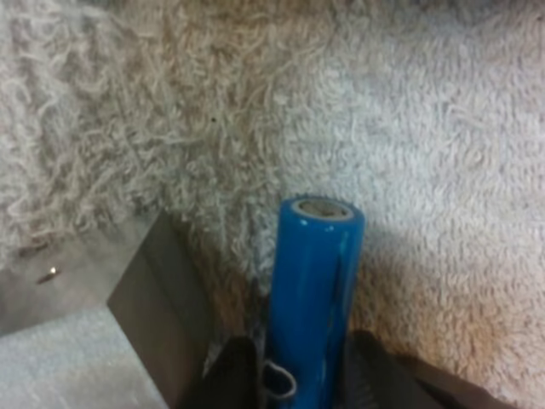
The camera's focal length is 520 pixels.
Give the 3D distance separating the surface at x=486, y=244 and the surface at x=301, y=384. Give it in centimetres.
Approx. 5.7 centimetres.
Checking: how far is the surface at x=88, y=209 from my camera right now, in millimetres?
Approx. 114 millimetres.
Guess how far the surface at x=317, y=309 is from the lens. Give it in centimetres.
Approx. 8.4 centimetres.
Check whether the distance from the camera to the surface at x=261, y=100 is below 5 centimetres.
No.
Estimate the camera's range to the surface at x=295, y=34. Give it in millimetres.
Approx. 102 millimetres.
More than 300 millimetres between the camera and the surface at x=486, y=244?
No.
